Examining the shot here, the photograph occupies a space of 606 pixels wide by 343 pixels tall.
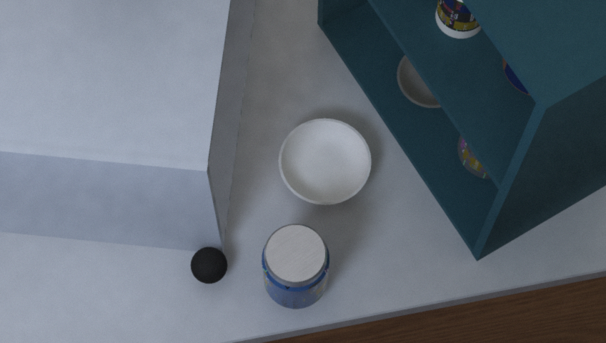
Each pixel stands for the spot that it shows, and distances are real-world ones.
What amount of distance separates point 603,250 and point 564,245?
0.04m

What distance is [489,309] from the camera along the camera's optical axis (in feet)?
6.53

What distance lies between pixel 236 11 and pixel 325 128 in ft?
0.61

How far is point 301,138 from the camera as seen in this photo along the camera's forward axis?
4.624 feet

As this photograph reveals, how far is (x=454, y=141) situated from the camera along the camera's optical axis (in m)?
1.41

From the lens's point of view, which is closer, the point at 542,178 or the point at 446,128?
the point at 542,178

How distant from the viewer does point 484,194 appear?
54.62 inches

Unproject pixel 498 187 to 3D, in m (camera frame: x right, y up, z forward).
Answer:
(0.185, -0.015, 1.183)

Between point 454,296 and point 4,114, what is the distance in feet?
1.71

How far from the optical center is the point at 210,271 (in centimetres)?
132.9

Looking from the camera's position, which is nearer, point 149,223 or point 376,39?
point 149,223

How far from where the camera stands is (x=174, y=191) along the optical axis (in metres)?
1.20

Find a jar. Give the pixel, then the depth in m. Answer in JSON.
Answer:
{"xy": [295, 266], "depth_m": 1.269}

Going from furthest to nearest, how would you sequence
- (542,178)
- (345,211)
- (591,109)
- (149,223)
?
(345,211)
(149,223)
(542,178)
(591,109)

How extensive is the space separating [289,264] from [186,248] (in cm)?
15.0

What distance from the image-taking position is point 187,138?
1.15 metres

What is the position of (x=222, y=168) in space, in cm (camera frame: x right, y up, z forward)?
(-9.0, 0.4, 140.0)

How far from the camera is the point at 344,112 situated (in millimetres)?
1434

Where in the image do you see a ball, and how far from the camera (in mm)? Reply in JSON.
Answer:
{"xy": [209, 265], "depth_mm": 1328}
